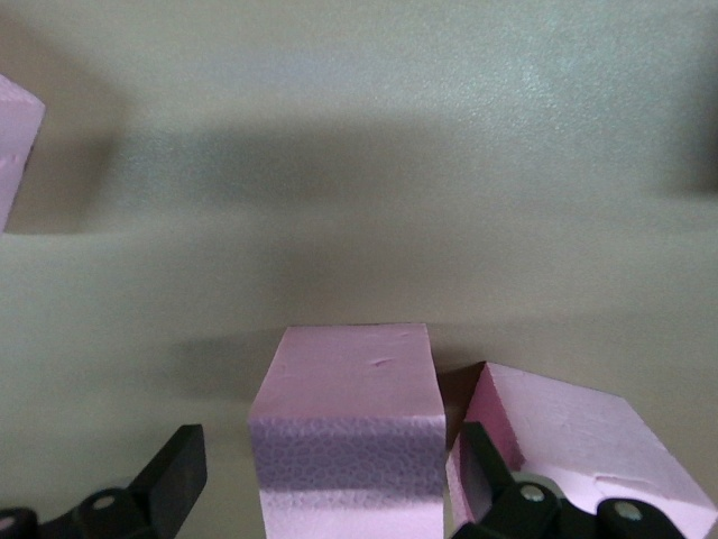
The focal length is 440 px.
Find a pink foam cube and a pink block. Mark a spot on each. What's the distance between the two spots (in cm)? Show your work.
Pink foam cube: pixel (20, 109), depth ≈ 15.9 cm
Pink block: pixel (348, 423), depth ≈ 12.7 cm
Difference across the image ≈ 16.1 cm
Depth difference = 15.9 - 12.7 = 3.2 cm
Total distance = √(difference across the image² + depth difference²) = √(16.1² + 3.2²) = 16.4 cm
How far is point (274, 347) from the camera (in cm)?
19.3
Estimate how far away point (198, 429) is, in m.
0.145
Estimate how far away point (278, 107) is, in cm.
16.2
